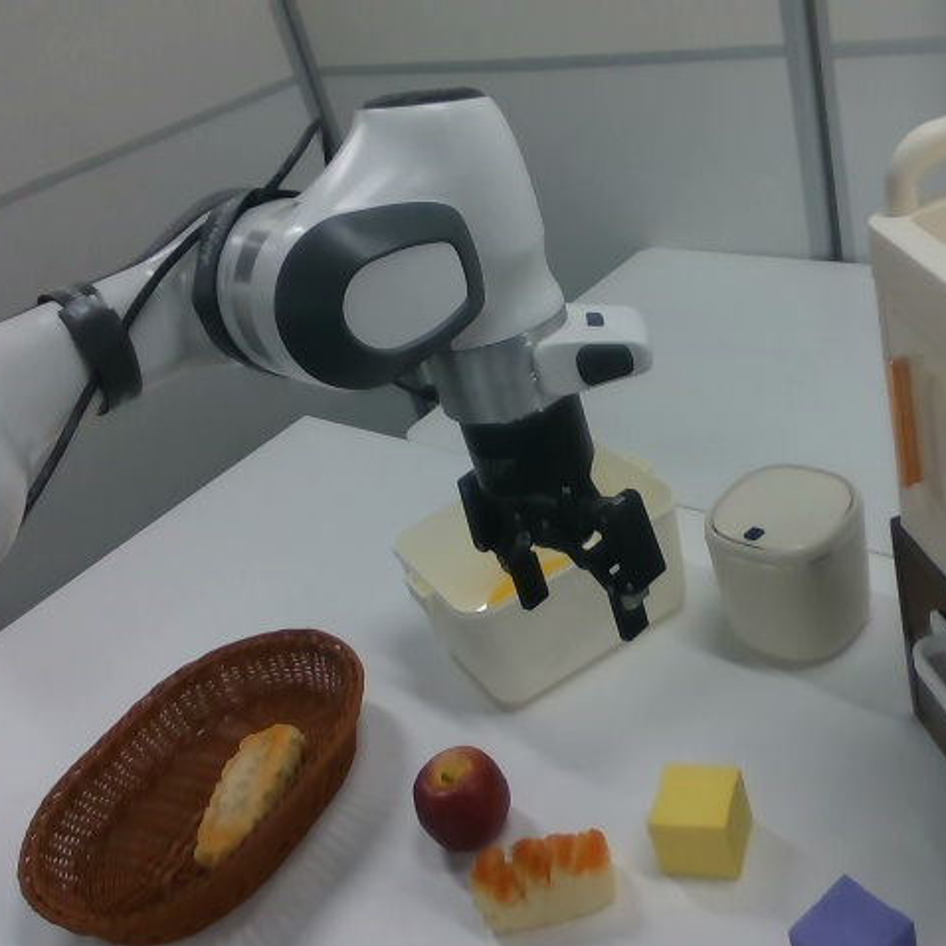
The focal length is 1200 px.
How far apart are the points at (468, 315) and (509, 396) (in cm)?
6.2
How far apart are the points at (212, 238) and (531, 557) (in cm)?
29.8
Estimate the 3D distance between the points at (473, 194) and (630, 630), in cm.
29.0
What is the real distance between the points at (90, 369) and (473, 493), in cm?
25.5
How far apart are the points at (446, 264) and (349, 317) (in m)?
0.059
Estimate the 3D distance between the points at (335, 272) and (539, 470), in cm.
18.4
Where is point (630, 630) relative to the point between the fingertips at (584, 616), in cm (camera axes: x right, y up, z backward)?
2.9, -0.4, 4.0
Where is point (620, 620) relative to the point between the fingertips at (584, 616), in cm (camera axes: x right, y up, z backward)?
2.3, 0.3, 4.6
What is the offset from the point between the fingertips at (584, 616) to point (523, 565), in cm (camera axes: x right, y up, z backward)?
-4.2, 3.3, -1.2
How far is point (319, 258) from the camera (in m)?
0.575
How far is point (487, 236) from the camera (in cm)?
63.6
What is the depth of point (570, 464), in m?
0.714
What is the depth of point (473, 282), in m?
0.627
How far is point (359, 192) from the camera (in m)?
0.597
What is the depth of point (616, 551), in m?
0.715
